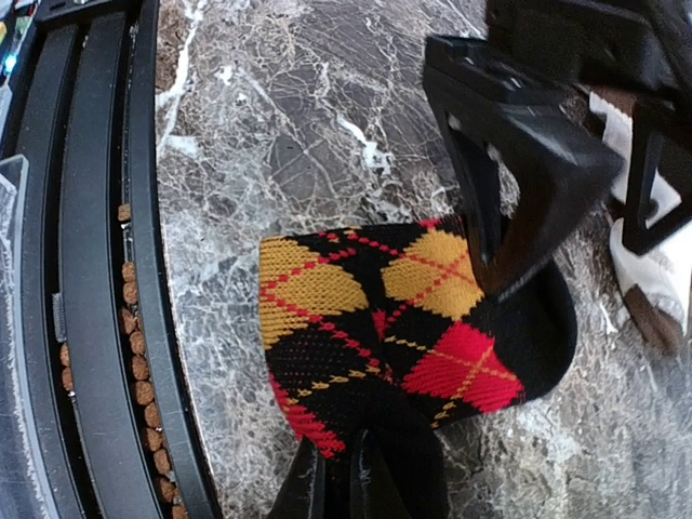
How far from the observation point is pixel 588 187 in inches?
2.37

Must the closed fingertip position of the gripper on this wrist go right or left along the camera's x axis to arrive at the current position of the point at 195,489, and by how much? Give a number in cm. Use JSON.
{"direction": "left", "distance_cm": 4.5}

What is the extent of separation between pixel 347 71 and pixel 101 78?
11.8 cm

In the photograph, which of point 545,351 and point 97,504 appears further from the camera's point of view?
point 545,351

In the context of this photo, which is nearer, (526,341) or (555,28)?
(555,28)

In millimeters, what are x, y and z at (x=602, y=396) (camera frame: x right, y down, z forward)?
(121, 62, 130)

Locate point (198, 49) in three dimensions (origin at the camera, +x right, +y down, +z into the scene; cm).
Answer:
(-6.6, -10.1, 14.9)

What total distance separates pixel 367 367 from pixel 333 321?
0.048 ft

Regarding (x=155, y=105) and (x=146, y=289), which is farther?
(x=155, y=105)

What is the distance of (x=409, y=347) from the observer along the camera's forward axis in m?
0.113

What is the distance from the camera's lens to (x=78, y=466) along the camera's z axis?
91 millimetres

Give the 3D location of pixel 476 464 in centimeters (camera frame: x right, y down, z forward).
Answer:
(5.1, 7.4, 11.3)

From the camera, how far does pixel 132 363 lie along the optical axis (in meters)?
0.109

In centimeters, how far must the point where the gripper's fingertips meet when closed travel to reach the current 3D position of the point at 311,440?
1.6

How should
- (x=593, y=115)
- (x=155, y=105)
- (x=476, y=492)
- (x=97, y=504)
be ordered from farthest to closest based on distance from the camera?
1. (x=593, y=115)
2. (x=155, y=105)
3. (x=476, y=492)
4. (x=97, y=504)

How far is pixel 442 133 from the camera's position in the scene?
0.359 ft

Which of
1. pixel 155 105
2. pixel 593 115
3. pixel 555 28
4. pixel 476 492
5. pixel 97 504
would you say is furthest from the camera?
pixel 593 115

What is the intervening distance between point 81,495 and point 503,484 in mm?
151

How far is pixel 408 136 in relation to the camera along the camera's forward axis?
5.96 inches

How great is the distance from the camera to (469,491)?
0.359 ft

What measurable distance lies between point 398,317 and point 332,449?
0.163 ft

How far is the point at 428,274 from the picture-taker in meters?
0.122

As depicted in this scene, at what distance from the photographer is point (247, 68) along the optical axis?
0.149 m

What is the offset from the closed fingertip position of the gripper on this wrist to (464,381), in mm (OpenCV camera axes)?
(41, -13, 17)

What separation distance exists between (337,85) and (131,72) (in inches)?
3.87

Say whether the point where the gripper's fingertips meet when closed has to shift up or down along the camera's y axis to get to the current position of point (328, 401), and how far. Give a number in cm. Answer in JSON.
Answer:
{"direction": "up", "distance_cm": 1.8}

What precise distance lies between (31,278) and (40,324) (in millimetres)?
18
